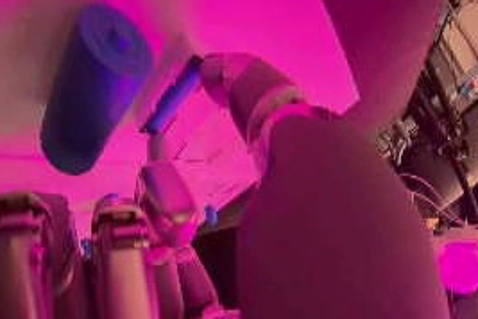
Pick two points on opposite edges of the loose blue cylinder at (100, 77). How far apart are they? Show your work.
Physical span ≈ 6.3 cm
Endpoints: (63, 170), (125, 16)
Span in the image = √((125 - 63)² + (170 - 16)²) = 166 px
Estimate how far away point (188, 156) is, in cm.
21.0
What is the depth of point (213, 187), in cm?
33.3
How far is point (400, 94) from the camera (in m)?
0.407
